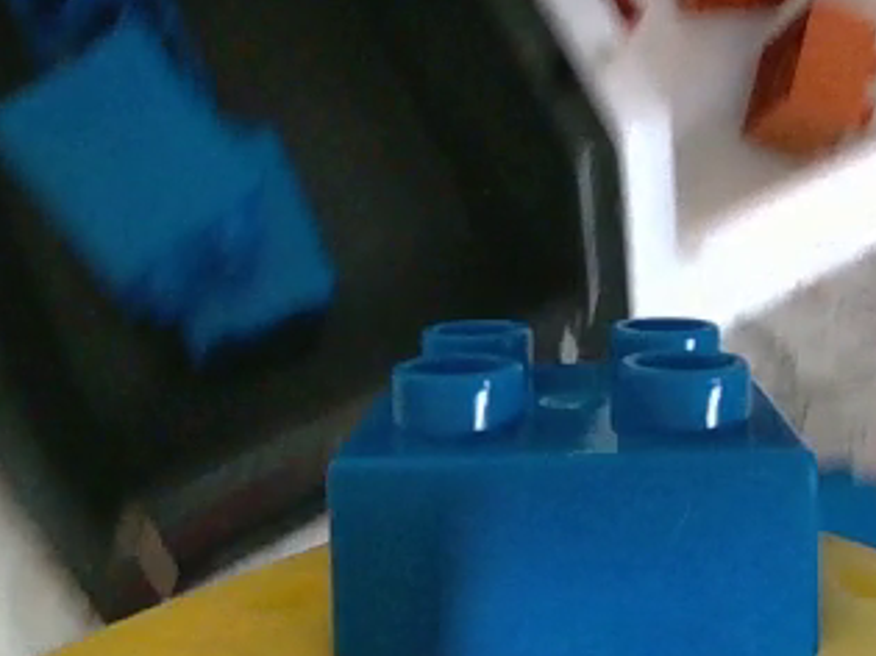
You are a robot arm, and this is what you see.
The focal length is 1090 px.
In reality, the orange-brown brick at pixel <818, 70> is 0.031m wide.
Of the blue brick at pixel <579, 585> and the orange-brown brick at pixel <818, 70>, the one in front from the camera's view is the blue brick.
